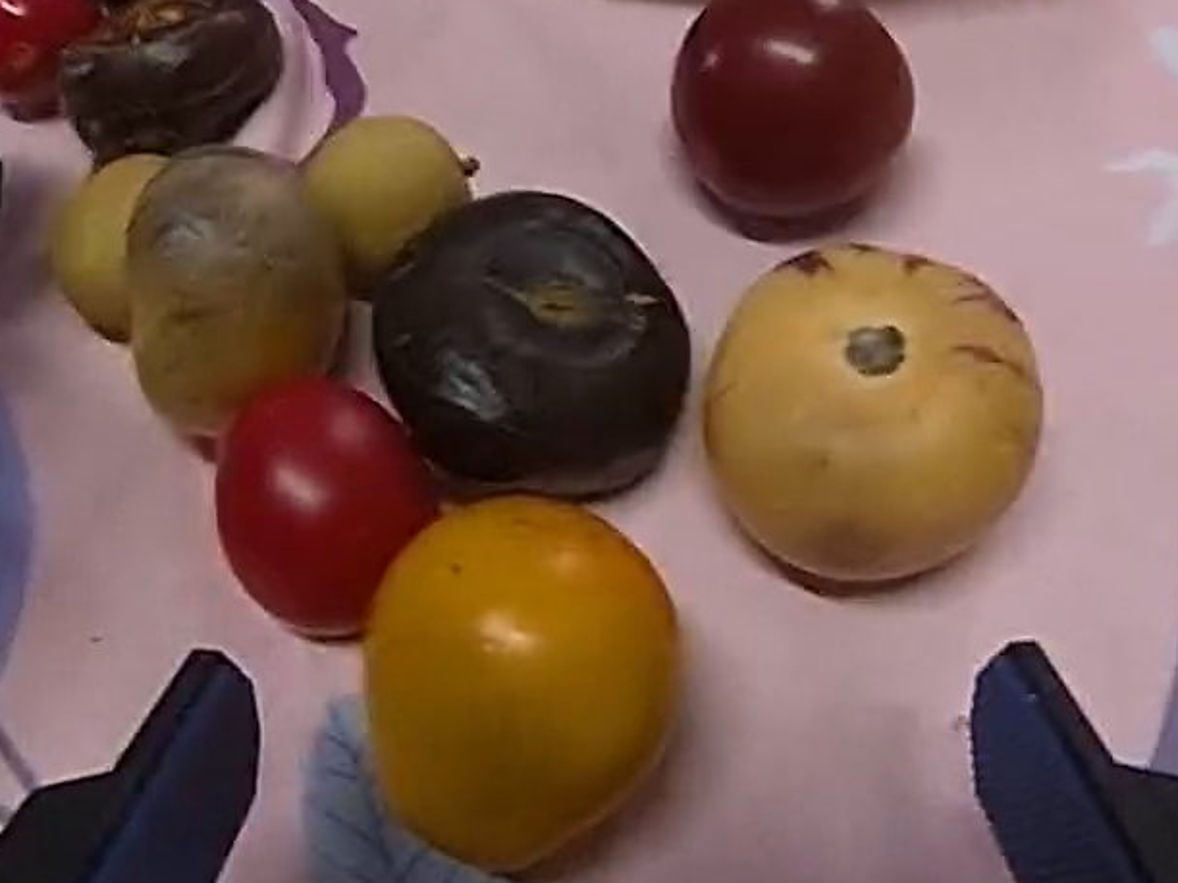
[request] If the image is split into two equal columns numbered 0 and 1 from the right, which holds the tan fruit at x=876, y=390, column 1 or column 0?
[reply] column 0
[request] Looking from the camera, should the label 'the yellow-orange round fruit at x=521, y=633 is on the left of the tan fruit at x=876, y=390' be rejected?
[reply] no
